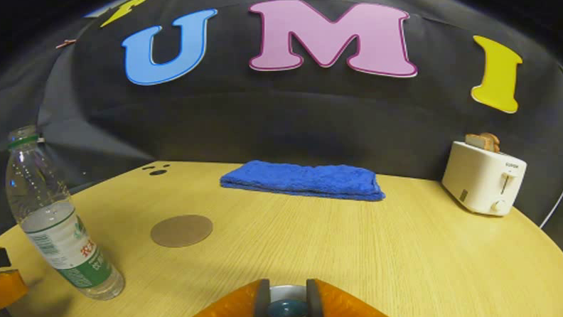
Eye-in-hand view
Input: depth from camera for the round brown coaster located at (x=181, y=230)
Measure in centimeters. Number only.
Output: 29.0
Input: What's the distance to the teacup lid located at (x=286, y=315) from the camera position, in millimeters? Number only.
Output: 83
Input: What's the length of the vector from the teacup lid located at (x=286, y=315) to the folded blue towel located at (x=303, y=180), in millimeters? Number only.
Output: 398
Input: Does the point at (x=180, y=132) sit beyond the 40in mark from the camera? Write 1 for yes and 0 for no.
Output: 0
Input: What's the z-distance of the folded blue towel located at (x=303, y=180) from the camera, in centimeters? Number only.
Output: 47.6
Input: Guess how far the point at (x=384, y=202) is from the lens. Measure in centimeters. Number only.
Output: 39.2
